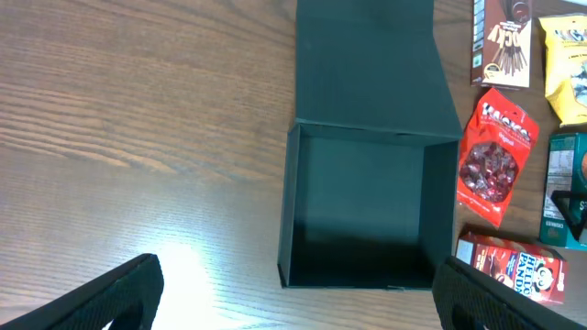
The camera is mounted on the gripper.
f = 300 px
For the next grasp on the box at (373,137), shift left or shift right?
Looks like right.
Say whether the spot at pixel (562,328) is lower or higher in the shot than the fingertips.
The spot at pixel (562,328) is lower in the shot.
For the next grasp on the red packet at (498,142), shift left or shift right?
Looks like right.
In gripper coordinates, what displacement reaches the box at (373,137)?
In the end effector's own frame, reaching the box at (373,137) takes a move of 9.8 cm right, 6.1 cm down and 28.2 cm forward.
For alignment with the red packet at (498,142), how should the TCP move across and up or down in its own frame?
The gripper should go 28.1 cm right and 7.9 cm down.
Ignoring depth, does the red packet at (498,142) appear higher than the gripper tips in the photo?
Yes.
